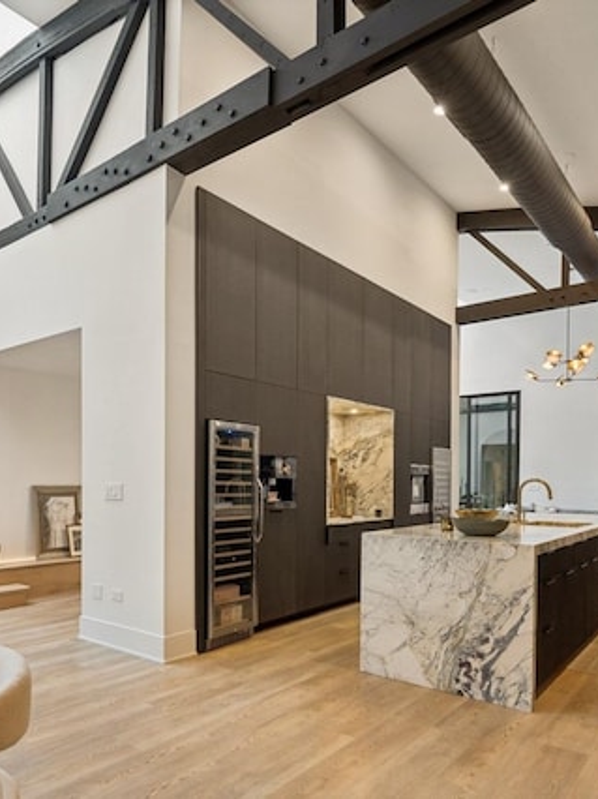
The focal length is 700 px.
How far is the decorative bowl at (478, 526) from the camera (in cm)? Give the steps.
Endpoints: (454, 526), (508, 526)
Physical size ≈ 33.5 cm
Size in the image = 508 - 454 = 54 px
Distance = focal length * physical size / size in the image = 700 * 33.5 / 54 = 434.3 cm
